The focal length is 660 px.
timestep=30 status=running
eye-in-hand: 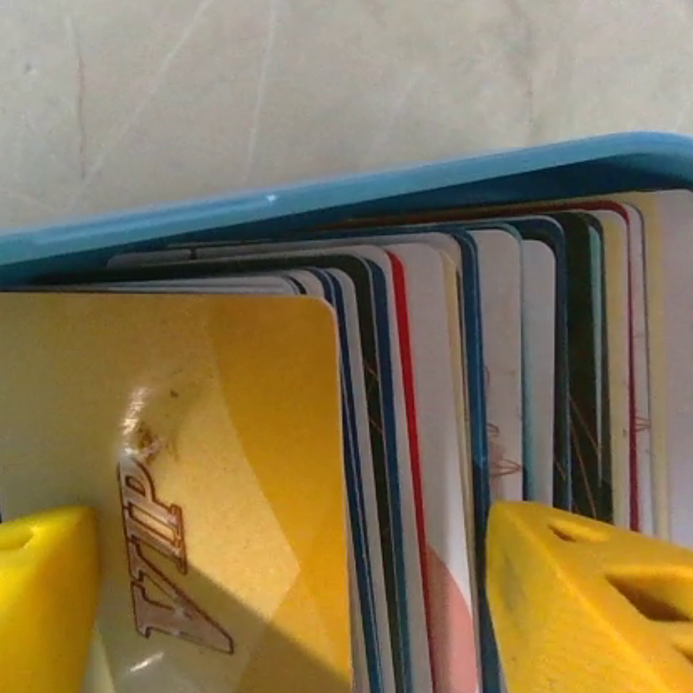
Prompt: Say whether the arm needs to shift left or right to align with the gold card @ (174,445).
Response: Left.

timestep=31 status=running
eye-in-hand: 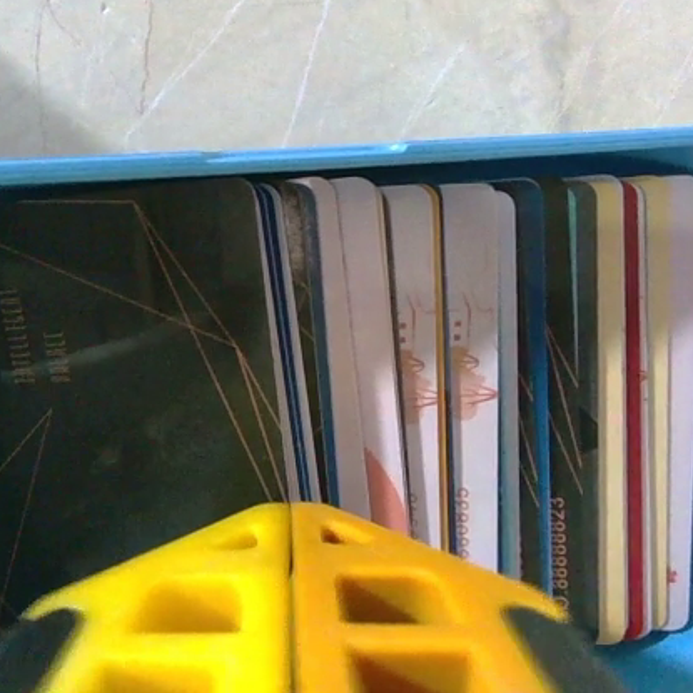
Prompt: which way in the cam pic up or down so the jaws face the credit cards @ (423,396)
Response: Up.

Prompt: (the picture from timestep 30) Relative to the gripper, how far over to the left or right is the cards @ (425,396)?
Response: Right 0.7 in.

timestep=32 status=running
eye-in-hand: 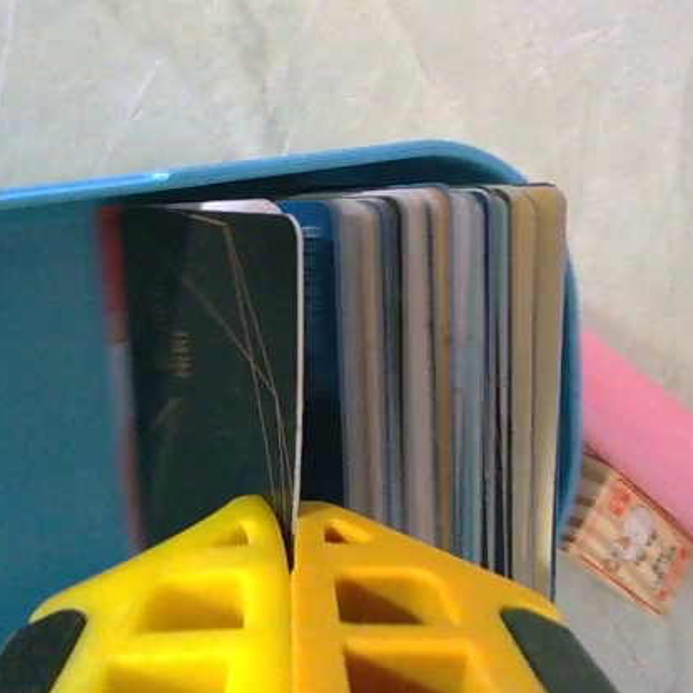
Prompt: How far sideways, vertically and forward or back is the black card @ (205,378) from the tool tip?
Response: Left 0.5 in, up 0.6 in and forward 0.8 in.

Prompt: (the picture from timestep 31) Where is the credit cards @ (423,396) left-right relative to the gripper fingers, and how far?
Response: Right 0.8 in.

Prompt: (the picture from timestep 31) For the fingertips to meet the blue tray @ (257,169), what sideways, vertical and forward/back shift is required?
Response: Left 0.2 in, up 2.0 in and forward 0.5 in.

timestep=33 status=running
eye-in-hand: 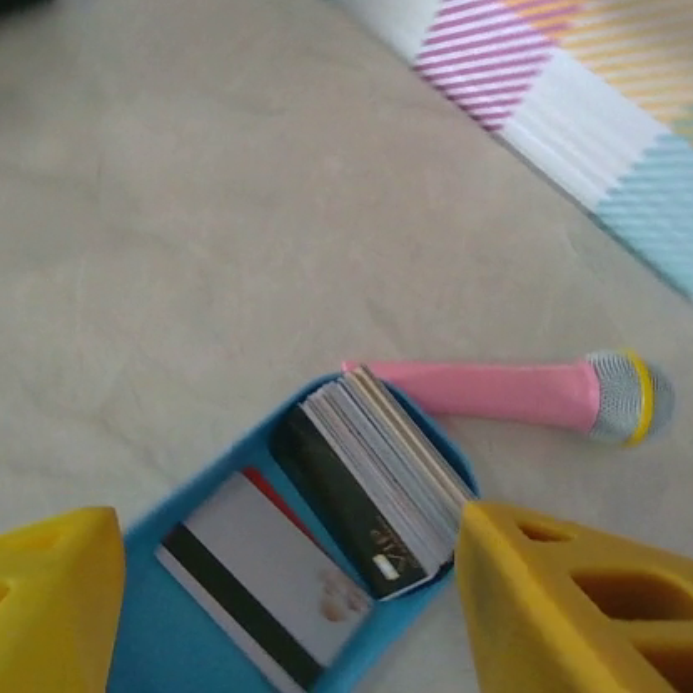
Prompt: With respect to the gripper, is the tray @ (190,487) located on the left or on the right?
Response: Left.

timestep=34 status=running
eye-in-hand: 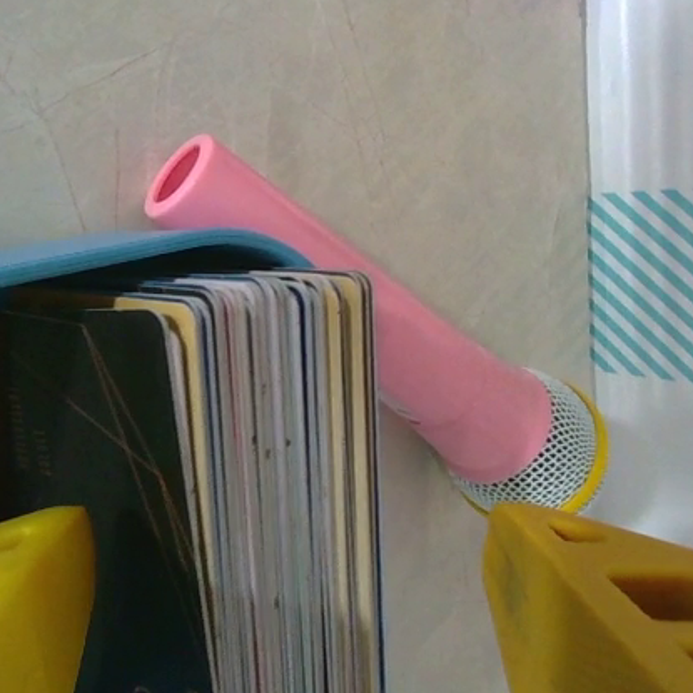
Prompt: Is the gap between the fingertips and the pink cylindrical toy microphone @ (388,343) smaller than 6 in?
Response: Yes.

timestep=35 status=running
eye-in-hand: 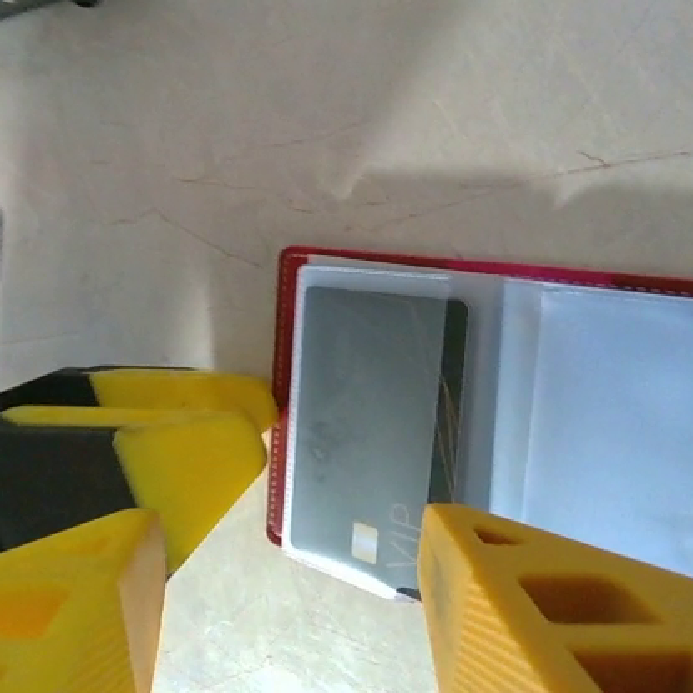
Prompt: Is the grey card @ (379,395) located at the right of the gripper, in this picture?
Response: Yes.

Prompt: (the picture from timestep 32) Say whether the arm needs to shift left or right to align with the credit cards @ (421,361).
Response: Right.

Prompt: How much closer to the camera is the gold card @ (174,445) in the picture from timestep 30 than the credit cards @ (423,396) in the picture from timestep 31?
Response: 0.8 in.

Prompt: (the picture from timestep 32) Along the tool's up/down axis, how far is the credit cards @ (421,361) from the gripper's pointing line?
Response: Up 0.6 in.

